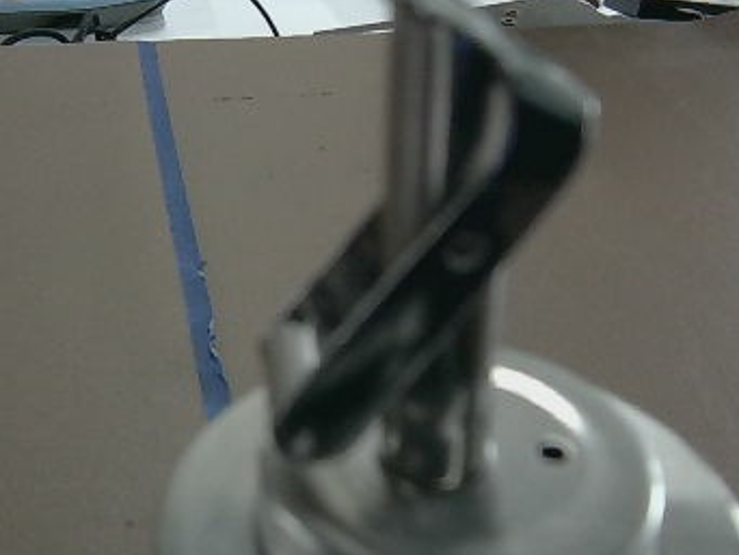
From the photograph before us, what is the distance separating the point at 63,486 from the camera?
306 millimetres

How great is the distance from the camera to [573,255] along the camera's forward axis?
0.437 metres

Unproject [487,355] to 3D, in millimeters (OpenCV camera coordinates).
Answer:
(18, 12, 158)

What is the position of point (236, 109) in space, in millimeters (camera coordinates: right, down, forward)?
(-69, -88, 515)

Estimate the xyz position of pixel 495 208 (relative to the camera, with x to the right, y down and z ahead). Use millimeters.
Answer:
(18, -10, 144)

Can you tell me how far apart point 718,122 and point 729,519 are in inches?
16.64

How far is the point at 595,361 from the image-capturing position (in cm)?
38.1

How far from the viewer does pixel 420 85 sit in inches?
5.70

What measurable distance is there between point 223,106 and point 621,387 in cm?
25.6

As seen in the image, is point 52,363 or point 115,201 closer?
point 52,363

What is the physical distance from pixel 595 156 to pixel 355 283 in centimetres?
37.1

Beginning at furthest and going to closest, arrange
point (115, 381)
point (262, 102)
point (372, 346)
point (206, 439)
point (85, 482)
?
point (262, 102), point (115, 381), point (85, 482), point (206, 439), point (372, 346)

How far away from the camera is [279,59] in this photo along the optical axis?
1.862ft

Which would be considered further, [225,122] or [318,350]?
[225,122]

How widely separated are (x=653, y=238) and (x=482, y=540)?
0.324 meters

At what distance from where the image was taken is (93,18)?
0.796 metres

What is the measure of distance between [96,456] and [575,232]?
237 millimetres

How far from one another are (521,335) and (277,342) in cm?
23.1

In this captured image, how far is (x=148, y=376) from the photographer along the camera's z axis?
0.349 m

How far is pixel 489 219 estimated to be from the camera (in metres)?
0.145

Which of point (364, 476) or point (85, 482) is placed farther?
point (85, 482)

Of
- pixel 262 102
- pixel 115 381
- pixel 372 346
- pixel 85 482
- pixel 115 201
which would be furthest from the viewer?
pixel 262 102

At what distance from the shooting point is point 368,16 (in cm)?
90.2
